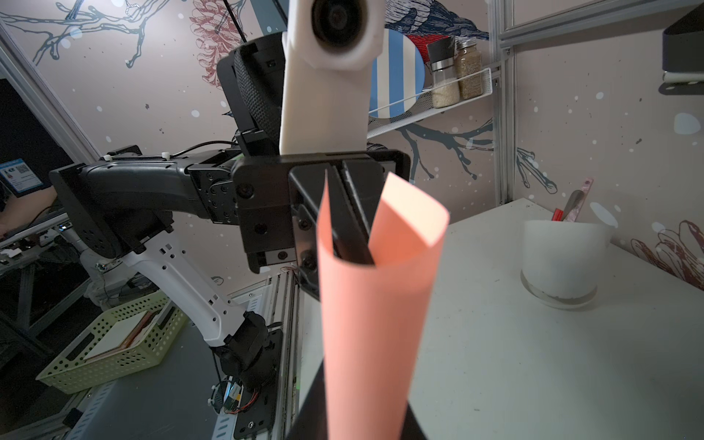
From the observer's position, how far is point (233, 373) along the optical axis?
0.46 meters

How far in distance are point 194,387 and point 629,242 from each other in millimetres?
968

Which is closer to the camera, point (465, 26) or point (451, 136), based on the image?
point (465, 26)

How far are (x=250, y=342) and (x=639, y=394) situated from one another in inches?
22.97

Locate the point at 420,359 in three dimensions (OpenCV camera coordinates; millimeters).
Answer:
(122, 242, 451)

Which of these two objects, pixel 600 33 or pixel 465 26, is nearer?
pixel 600 33

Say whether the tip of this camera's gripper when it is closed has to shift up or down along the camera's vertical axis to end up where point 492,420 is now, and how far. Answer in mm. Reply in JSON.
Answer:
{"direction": "down", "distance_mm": 218}

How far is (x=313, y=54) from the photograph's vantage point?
106 millimetres

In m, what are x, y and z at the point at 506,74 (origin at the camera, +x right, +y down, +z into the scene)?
(0.401, -0.348, 0.646)

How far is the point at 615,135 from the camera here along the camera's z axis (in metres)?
0.48

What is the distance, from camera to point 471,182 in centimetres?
78.8

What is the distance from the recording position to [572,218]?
46.3 cm

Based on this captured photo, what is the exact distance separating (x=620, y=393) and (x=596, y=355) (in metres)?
0.05

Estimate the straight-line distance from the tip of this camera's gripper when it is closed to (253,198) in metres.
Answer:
0.09

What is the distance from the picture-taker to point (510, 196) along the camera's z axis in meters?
0.80

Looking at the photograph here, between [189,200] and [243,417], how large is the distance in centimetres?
24.6

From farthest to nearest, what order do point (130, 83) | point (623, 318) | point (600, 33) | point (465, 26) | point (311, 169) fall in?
point (465, 26) → point (130, 83) → point (600, 33) → point (623, 318) → point (311, 169)

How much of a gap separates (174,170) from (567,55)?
2.391 feet

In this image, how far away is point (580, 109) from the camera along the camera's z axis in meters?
0.52

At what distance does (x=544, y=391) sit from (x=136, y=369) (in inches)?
34.67

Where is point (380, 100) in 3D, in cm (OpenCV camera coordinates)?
(6.4, -26.2, 59.2)

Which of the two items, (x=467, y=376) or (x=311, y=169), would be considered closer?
(x=311, y=169)

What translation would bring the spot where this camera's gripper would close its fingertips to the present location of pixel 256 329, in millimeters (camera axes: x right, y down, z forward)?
(-185, 147, 373)

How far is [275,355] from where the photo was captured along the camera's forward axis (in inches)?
21.20

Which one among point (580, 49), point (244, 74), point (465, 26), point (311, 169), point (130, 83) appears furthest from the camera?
point (465, 26)

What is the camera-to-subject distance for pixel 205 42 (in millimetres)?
547

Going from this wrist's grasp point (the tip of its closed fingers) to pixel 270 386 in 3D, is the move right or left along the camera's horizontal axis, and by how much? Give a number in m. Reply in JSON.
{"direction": "left", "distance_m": 0.025}
